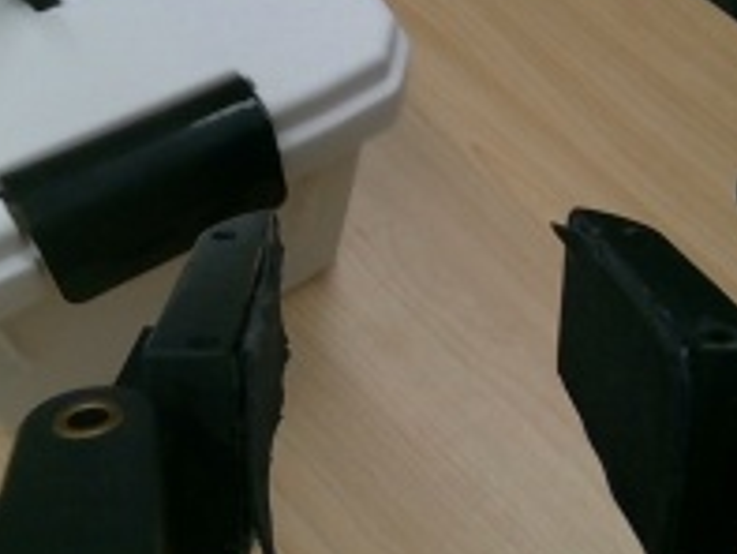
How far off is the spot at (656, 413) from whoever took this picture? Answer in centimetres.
Close to 8 cm.

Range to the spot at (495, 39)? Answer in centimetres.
It's 42 cm away.

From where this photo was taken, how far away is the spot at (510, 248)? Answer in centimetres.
It's about 37 cm away.

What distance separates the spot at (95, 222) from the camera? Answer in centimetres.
Maybe 19 cm.

